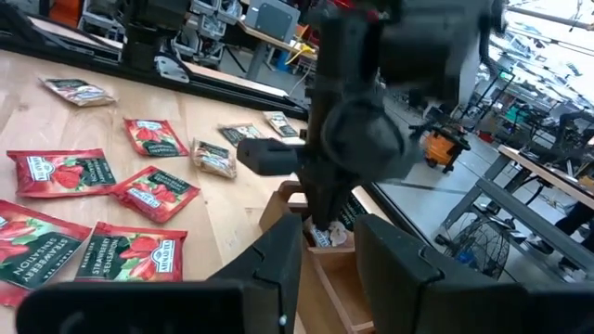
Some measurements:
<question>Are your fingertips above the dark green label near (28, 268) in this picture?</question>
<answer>Yes.</answer>
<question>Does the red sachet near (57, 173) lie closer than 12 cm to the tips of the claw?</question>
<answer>No.</answer>
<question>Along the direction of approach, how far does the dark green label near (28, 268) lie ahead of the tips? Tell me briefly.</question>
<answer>6.8 cm more.</answer>
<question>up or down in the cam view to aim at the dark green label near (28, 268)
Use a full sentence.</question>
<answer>Go down to aim at the dark green label near (28, 268).</answer>
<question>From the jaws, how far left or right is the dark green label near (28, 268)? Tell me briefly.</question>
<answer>I'd say 19.3 cm to the left.</answer>
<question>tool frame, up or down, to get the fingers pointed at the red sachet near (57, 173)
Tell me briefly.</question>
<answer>You'd move down.</answer>
